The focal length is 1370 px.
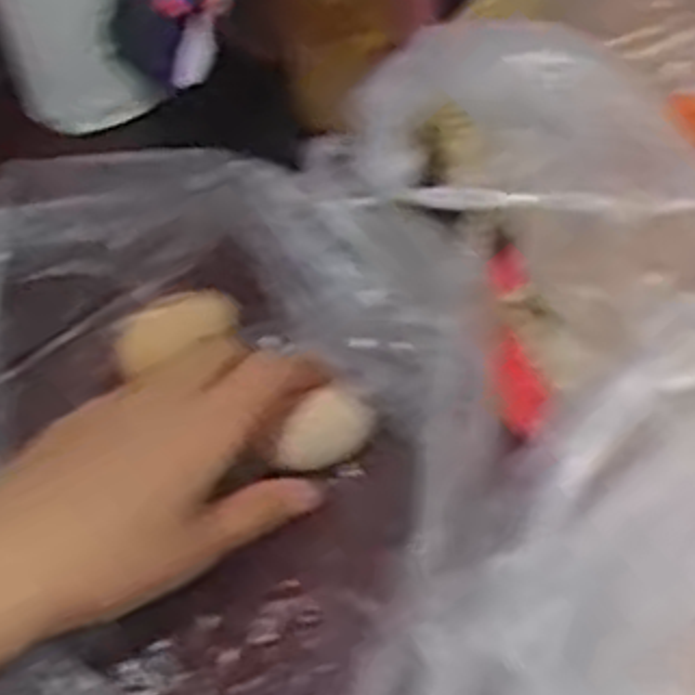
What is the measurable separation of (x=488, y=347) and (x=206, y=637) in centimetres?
15.2

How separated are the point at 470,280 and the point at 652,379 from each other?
11.7 centimetres

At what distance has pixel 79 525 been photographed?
462 millimetres

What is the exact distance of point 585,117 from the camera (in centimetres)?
40.6

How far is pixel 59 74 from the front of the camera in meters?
0.687

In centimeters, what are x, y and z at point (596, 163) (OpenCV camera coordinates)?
(7.5, -5.6, 40.8)

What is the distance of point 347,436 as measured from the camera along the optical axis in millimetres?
563

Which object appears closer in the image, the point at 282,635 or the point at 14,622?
the point at 14,622

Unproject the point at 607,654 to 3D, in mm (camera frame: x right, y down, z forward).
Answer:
(72, 85, 383)

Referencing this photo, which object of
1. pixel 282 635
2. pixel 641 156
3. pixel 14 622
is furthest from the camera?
pixel 282 635

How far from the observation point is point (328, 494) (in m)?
0.554

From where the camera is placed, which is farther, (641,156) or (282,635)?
(282,635)

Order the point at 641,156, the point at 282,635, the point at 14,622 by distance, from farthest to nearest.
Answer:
the point at 282,635, the point at 14,622, the point at 641,156

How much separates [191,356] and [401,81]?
0.144 meters

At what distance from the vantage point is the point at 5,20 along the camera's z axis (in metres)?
0.665

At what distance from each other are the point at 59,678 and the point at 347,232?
0.602ft

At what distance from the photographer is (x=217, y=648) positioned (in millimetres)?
525

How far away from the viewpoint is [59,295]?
1.917 ft

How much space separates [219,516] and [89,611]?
0.058 m

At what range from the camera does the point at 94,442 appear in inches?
18.75

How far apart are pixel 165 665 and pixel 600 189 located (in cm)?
24.5

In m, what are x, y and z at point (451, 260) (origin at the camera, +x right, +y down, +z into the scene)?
(0.039, -0.033, 0.515)
